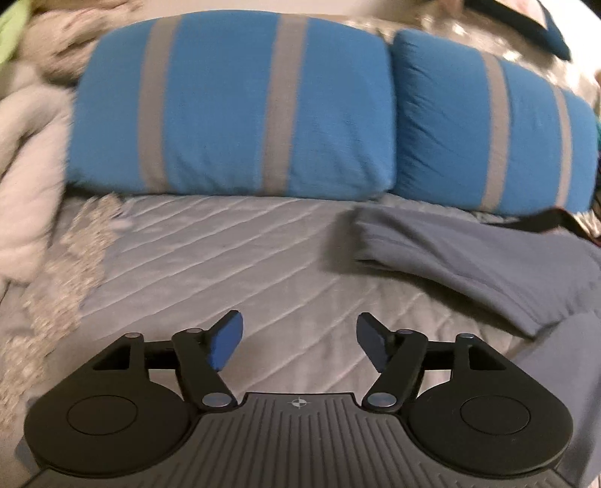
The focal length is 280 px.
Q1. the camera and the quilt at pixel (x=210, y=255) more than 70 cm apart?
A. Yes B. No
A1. B

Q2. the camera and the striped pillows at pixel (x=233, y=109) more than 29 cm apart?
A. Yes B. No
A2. A

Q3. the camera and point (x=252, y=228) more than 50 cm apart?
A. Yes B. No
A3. B

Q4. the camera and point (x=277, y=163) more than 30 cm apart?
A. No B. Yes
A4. B

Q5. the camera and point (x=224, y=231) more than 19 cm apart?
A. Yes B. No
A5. A

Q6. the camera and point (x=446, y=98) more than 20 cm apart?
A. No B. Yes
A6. B

